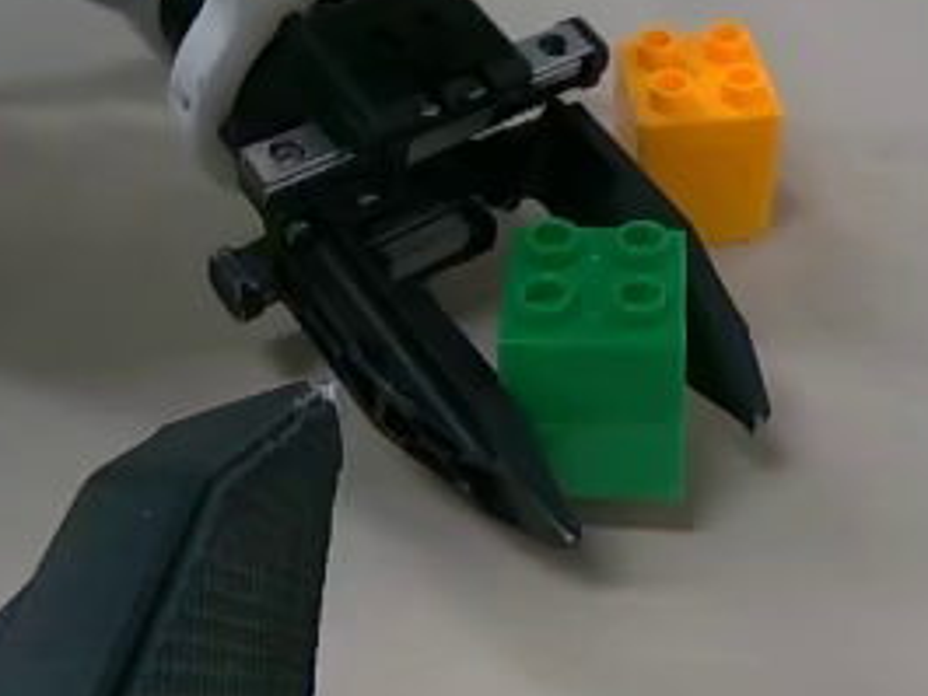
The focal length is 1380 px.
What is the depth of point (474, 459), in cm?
21.0
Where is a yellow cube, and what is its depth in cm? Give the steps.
Location: (709, 127)
Edge pixels: (621, 132), (782, 132)
Apparent size = 782 - 621 = 161 px
True size: about 3.0 cm
Depth = focal length * true size / apparent size = 1380 * 3.0 / 161 = 25.7 cm
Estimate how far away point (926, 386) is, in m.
0.252
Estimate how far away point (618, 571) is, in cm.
22.0
